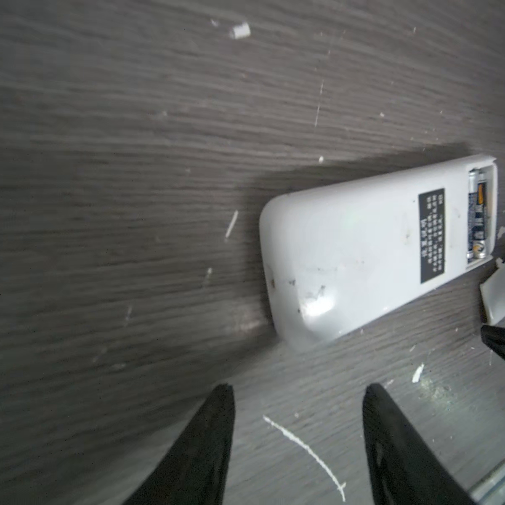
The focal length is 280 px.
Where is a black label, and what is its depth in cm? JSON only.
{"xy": [430, 200], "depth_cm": 11.8}
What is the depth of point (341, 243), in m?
0.10
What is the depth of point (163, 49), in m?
0.08
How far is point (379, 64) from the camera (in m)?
0.12
